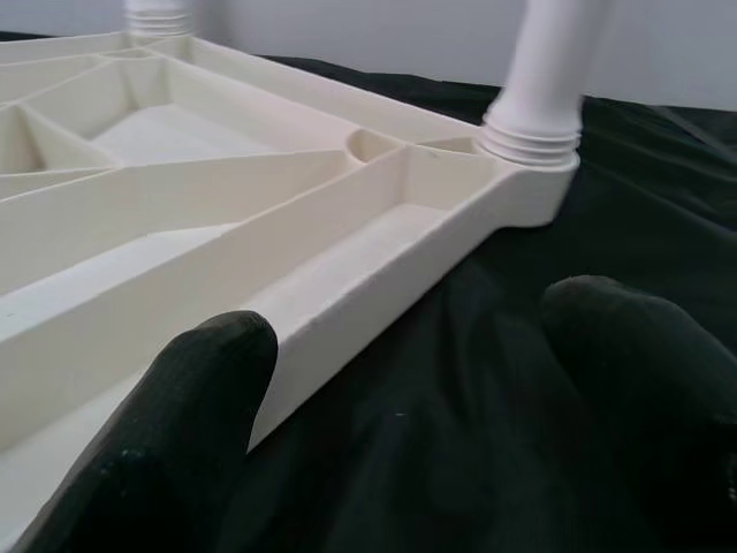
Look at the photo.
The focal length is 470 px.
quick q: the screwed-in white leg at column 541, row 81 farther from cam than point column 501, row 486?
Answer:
yep
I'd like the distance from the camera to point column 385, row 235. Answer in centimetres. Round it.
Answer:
approx. 19 cm
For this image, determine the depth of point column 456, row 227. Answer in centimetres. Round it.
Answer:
approx. 16 cm
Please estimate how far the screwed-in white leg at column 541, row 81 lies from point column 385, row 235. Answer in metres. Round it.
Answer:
approx. 0.09 m
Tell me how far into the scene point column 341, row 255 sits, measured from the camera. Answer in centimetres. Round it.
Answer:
approx. 18 cm
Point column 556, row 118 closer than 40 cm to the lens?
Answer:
yep
